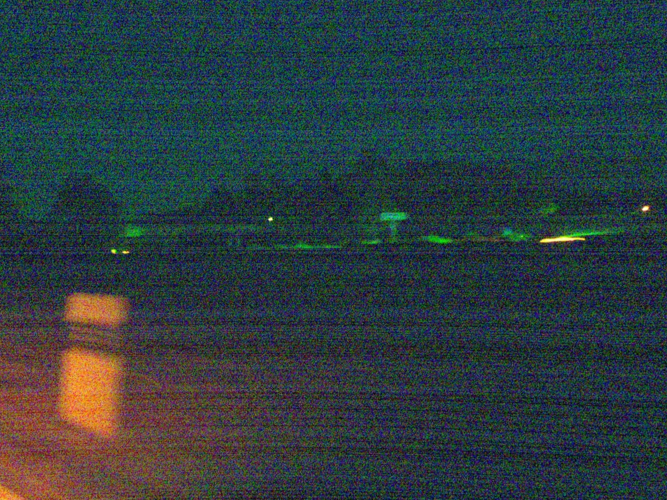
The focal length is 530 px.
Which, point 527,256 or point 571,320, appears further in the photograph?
point 527,256

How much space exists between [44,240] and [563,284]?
56071 millimetres

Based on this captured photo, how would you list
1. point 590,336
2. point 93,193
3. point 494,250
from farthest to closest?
point 93,193 → point 494,250 → point 590,336

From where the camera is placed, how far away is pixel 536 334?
337 inches

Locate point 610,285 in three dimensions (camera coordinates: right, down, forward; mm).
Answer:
(7588, 926, 15720)

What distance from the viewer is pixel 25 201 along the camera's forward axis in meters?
33.9

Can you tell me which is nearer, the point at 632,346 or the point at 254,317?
the point at 632,346

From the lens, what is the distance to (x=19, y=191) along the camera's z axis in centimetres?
3596

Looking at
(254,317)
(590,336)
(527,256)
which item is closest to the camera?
(590,336)

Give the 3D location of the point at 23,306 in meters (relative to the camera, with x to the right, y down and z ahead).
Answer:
(-8.17, 1.46, 13.04)

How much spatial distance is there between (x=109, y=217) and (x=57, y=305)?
61398mm

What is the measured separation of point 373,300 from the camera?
13504 mm

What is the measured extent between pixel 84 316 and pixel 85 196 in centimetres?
6967

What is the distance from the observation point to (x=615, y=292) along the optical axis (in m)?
14.8

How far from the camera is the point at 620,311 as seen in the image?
10.7 m

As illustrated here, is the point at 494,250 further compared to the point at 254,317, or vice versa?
the point at 494,250

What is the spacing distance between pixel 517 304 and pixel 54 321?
9908 millimetres

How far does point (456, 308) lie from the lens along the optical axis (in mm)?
11725

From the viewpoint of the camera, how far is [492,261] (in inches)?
1262

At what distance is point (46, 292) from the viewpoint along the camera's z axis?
17.6 metres

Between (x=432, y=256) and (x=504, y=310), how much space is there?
95.7ft

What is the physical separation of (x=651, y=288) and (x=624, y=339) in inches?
312

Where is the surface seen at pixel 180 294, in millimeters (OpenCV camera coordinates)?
(-5085, 1433, 16985)
